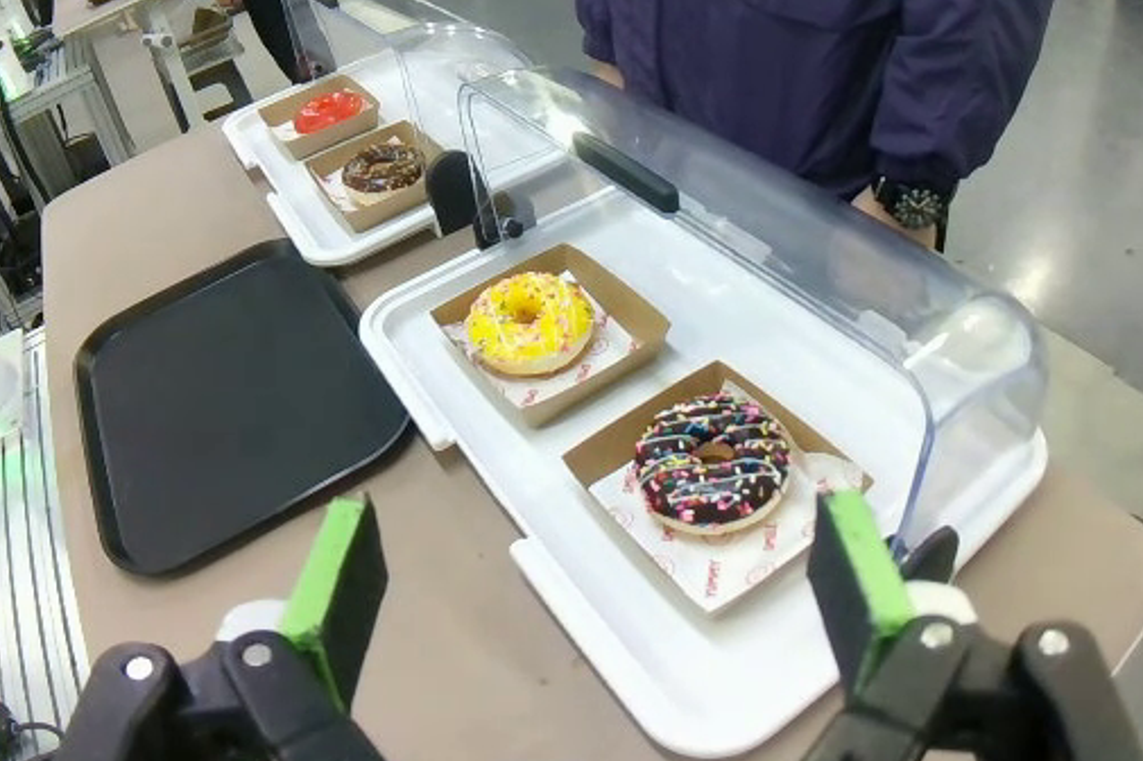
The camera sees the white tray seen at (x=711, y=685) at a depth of 383 mm.
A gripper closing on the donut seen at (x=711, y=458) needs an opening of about 92 mm.
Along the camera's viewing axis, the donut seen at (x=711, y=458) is 460 mm out.
